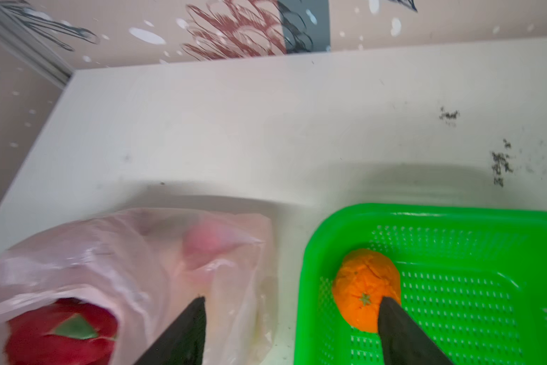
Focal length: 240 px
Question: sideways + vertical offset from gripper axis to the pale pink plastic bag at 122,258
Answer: Left 16.1 centimetres / down 8.2 centimetres.

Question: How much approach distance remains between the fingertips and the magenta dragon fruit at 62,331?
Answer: Approx. 9.0 centimetres.

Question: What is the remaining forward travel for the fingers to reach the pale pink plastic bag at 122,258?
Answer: Approx. 10.7 centimetres.

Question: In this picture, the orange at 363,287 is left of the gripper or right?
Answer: Right.

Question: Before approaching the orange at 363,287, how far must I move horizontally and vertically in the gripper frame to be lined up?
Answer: Right 6.7 centimetres / down 10.0 centimetres.

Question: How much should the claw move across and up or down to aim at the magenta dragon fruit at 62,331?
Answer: Left 23.6 centimetres / down 15.8 centimetres.

